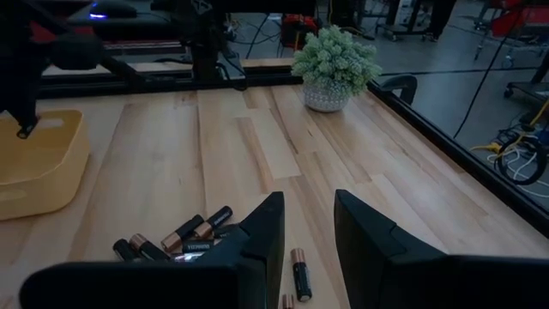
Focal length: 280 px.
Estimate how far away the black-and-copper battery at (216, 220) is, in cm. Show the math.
Real span ≈ 4.9 cm
Opposite edges: (195, 237), (231, 209)
Span in pixels = √((231 − 195)² + (237 − 209)²) = 46 px
Distance = focal length × real span ÷ span in pixels = 280 × 4.9 ÷ 46 = 29.8 cm
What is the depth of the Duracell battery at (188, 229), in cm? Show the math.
Real span ≈ 5.0 cm
Opposite edges: (163, 248), (203, 218)
Span in pixels = √((203 − 163)² + (248 − 218)²) = 50 px
Distance = focal length × real span ÷ span in pixels = 280 × 5.0 ÷ 50 = 28.0 cm
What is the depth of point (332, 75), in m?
0.48
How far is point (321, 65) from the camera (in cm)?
46.6
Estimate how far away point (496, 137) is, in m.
2.08
